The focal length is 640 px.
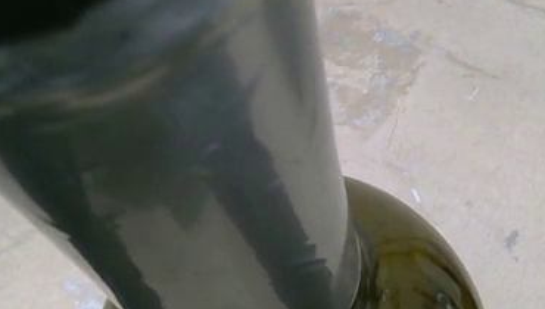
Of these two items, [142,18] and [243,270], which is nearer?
[142,18]

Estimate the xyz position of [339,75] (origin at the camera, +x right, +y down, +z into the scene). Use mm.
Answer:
(40, -46, 384)

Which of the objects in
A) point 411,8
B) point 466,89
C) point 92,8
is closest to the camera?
point 92,8

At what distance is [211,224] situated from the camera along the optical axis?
6.7 cm

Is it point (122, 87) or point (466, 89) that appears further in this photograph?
point (466, 89)

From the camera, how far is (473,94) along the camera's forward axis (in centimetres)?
35.7

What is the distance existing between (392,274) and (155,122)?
2.32 inches

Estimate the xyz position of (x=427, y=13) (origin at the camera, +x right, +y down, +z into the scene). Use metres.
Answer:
(0.096, -0.086, 0.396)

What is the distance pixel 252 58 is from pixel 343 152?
0.301 metres

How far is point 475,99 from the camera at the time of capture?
356mm

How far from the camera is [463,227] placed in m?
0.316

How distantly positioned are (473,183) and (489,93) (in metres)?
0.059

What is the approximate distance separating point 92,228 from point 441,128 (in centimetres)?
30.7

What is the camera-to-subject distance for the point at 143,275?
7.2 cm

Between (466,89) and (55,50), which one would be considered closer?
(55,50)

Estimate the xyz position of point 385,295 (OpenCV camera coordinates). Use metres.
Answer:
(0.018, 0.022, 0.098)

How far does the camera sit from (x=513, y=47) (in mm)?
369

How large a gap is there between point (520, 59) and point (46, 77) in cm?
35.6

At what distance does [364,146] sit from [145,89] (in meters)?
0.307

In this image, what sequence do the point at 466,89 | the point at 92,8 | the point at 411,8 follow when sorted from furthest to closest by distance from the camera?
the point at 411,8 → the point at 466,89 → the point at 92,8

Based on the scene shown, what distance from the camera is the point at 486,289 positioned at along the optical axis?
0.296 meters

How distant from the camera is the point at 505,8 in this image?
0.386 metres

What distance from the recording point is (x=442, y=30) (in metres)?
0.387
